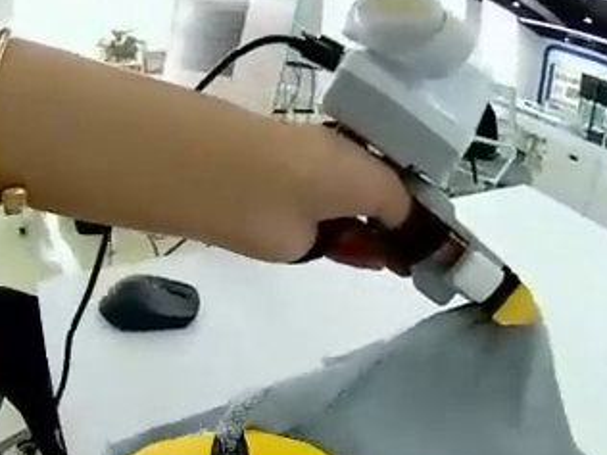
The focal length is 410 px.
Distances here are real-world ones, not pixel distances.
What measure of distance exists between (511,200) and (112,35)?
289.4cm

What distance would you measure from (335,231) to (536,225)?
77.8cm

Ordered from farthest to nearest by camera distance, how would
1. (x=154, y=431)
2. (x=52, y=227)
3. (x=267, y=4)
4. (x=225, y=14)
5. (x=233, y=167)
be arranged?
(x=52, y=227) > (x=225, y=14) > (x=267, y=4) > (x=154, y=431) > (x=233, y=167)

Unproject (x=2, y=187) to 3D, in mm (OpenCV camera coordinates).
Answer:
(-96, -15, 105)

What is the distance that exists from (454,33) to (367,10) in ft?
0.12

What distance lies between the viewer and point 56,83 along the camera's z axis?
10.5 centimetres

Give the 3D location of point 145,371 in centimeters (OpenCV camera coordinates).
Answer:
(-13.4, 12.6, 31.6)

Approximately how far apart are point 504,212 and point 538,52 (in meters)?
7.35

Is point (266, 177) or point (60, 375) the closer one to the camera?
point (266, 177)

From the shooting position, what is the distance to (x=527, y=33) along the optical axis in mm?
5827

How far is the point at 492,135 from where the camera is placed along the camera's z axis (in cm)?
246.0

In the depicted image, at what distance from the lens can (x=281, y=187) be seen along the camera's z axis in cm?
14.7

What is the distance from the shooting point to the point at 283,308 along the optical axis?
430 mm

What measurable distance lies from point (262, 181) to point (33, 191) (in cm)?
7.9

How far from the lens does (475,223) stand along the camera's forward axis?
2.411ft

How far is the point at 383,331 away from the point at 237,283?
6.85 inches

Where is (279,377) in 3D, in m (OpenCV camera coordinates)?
(-0.018, 0.131, 0.341)

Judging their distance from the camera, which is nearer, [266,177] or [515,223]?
[266,177]

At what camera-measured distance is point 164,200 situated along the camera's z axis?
132 millimetres

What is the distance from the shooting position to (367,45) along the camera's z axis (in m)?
0.15

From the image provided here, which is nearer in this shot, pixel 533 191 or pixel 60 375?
pixel 60 375

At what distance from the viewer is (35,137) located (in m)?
0.10

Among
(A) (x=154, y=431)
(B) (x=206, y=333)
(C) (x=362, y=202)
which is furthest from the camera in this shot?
(B) (x=206, y=333)
